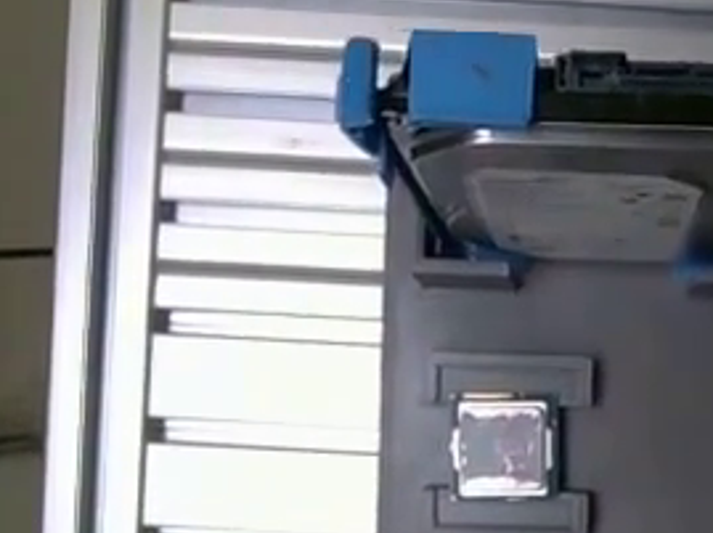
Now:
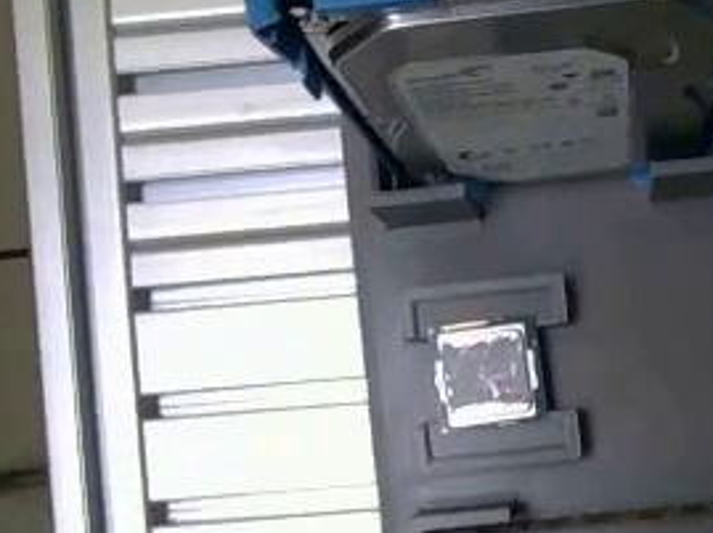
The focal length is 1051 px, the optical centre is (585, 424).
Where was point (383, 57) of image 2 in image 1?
[463, 161]
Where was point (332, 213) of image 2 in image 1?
[367, 260]
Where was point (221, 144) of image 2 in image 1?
[263, 175]
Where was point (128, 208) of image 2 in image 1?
[160, 227]
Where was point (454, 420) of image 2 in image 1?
[465, 489]
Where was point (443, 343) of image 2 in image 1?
[464, 411]
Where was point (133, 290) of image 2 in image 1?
[154, 310]
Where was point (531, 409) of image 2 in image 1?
[542, 488]
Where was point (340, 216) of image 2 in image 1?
[375, 264]
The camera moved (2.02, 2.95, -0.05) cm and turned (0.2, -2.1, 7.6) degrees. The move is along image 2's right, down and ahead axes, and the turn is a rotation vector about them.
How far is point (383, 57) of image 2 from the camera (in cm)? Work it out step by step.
In image 1: (463, 161)
Lens distortion: small
Corrected for the turn = (463, 161) rotated by (-0.2, 2.1, -7.6) degrees = (469, 182)
Parallax in y = 182 - 57 = 125 px
Pixels from centre = 182 - 424 = -242 px
Depth = (focal length * move down - pixels from centre * move ahead) / parallax = (1051 * 2.95 - (-242) * (-0.05)) / 125 = (3100.45 - 12.1) / 125 = 3088.35 / 125 = 24.7 cm
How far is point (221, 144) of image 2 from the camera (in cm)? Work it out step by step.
In image 1: (263, 175)
Lens distortion: small
Corrected for the turn = (263, 175) rotated by (-0.2, 2.1, -7.6) degrees = (275, 223)
Parallax in y = 223 - 144 = 79 px
Pixels from centre = 223 - 424 = -201 px
Depth = (focal length * move down - pixels from centre * move ahead) / parallax = (1051 * 2.95 - (-201) * (-0.05)) / 79 = (3100.45 - 10.05) / 79 = 3090.4 / 79 = 39.1 cm
